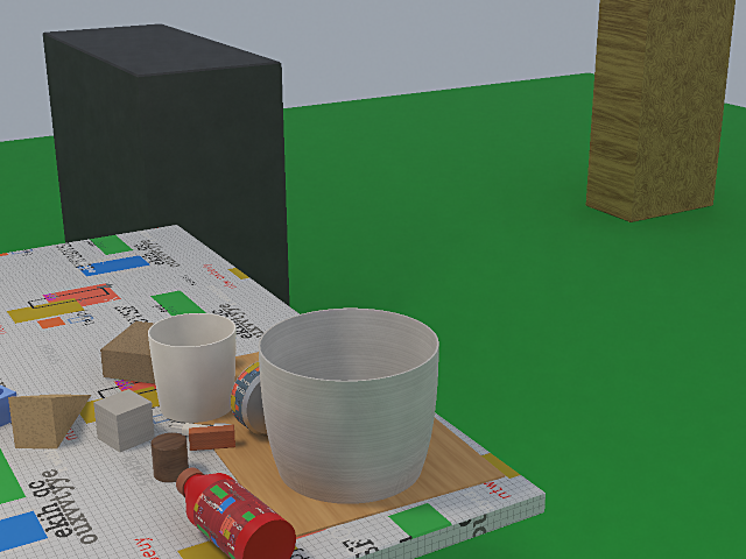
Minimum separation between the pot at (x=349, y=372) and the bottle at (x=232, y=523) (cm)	6.1
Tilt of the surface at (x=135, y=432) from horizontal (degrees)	90
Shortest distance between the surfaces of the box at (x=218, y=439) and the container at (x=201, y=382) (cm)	5.2
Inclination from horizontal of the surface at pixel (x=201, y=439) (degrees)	90
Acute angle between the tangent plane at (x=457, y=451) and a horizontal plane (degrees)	0
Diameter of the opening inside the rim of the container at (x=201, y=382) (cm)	10.1
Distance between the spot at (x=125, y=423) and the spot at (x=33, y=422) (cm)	10.5
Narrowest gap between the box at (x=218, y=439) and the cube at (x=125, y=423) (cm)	4.9
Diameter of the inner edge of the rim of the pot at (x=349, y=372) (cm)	18.7
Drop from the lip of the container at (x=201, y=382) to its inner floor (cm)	9.9
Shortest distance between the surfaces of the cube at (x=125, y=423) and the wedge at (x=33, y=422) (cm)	3.9
